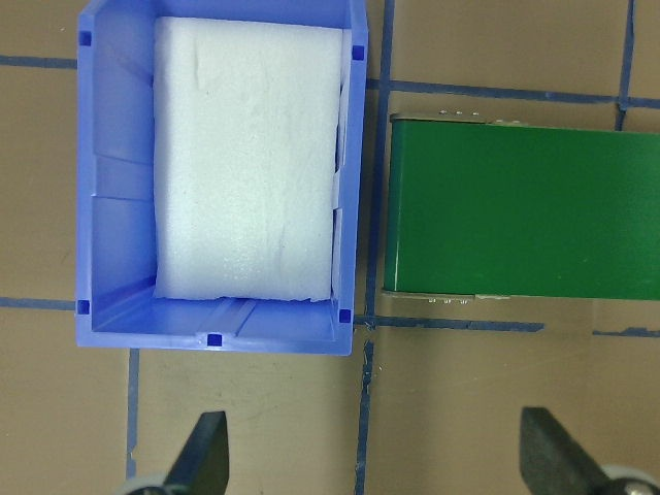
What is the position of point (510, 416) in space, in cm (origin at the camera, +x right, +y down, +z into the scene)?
(19.2, 17.9, 51.4)

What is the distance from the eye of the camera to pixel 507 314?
0.503m

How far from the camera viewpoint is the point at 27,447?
498 mm

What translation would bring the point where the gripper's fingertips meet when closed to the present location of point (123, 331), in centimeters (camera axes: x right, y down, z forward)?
(-16.8, 0.4, 19.6)

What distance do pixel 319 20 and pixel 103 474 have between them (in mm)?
508

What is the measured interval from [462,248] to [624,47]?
280 mm

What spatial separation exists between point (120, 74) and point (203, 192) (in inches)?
4.68

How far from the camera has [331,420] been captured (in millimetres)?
507

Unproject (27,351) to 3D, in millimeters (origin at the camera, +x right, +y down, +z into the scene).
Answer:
(-313, 104, 489)

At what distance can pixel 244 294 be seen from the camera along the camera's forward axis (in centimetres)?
45.4

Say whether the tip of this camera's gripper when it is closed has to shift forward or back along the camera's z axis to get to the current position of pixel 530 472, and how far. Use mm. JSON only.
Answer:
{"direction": "back", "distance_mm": 23}

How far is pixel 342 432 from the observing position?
508 millimetres

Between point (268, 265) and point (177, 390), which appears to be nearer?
point (268, 265)

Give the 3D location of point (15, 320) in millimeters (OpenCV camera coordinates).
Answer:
(-323, 72, 486)

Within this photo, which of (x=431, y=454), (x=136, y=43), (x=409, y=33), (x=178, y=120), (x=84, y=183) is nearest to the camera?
(x=84, y=183)

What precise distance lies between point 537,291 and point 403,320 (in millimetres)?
136

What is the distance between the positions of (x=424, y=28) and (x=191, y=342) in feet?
1.211

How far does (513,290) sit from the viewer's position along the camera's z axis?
1.393 feet

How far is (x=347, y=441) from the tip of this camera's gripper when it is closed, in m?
0.379

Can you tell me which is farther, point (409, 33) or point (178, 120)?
point (409, 33)

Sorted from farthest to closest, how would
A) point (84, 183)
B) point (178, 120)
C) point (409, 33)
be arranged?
point (409, 33)
point (178, 120)
point (84, 183)

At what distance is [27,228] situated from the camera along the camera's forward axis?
0.478m

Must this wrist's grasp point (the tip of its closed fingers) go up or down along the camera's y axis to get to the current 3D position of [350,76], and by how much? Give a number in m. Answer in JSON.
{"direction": "up", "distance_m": 0.181}

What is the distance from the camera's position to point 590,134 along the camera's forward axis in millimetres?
417

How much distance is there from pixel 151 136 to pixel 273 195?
4.90 inches

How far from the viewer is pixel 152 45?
435mm

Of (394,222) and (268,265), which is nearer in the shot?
(394,222)
